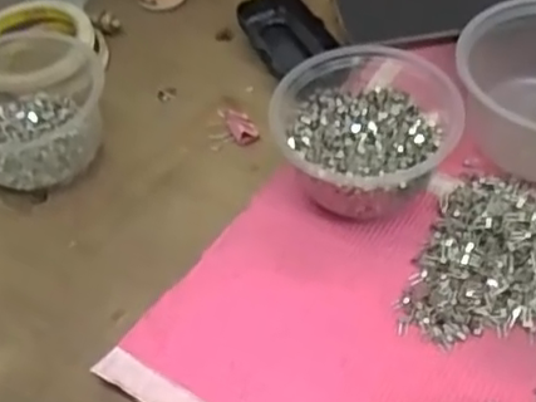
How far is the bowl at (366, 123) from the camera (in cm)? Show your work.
Opposite edges: (269, 123), (465, 123)
True span: about 12.6 cm
Span in the image = 465 - 269 = 196 px
Focal length: about 750 px
Depth = focal length * true span / span in the image = 750 * 12.6 / 196 = 48.2 cm
